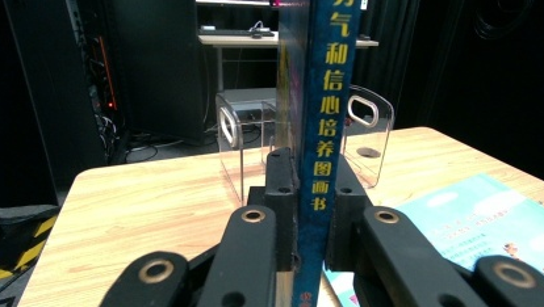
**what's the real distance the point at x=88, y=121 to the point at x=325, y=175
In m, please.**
1.555 meters.

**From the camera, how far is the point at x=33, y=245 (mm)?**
1141 millimeters.

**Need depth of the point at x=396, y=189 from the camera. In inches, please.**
19.0 inches.

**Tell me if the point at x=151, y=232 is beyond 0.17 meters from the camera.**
Yes.

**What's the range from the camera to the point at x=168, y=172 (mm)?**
511 millimeters.

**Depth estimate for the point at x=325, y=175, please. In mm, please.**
75 millimeters.

